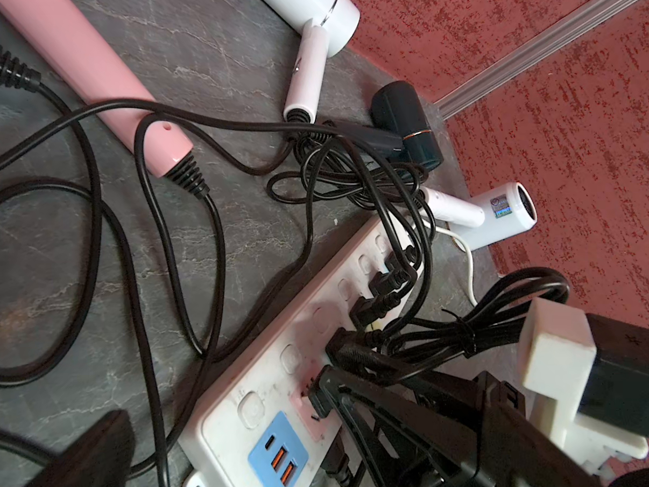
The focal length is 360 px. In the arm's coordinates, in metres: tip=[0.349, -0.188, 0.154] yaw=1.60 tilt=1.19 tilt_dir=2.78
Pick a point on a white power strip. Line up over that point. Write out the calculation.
White power strip: at (221, 437)
Spot straight below the gripper: (114, 445)
Offset right in the picture ≈ 0.042 m
Offset up in the picture ≈ 0.005 m
Picture right, in the arm's axes = (cos(yaw), sin(yaw)) = (cos(1.60), sin(1.60)) = (-0.029, 1.000)
Picture up, in the arm's axes = (-sin(yaw), cos(yaw)) = (-1.000, -0.029)
Move = offset right × picture right + offset up × picture up = 0.042 × (-0.029, 1.000) + 0.005 × (-1.000, -0.029) = (-0.006, 0.042) m
Goal = tip + move = (0.349, -0.188) + (-0.006, 0.042) = (0.343, -0.146) m
Distance to move = √((-0.006)² + 0.042²) = 0.042 m
Lined up before moving (within 0.02 m)? 0.042 ≥ 0.02, so no
